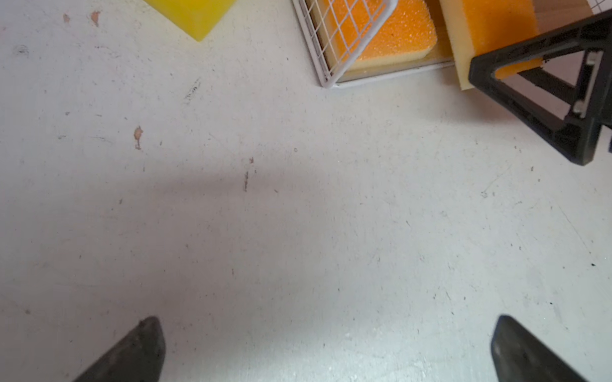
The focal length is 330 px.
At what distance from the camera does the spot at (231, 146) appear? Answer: approximately 182 millimeters
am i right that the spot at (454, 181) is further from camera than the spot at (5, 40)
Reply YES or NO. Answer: YES
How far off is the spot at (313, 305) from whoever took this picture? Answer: approximately 184 millimeters
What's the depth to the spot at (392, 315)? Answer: approximately 196 millimeters
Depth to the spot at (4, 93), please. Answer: approximately 156 millimeters
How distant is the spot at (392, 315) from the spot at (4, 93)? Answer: approximately 218 millimeters
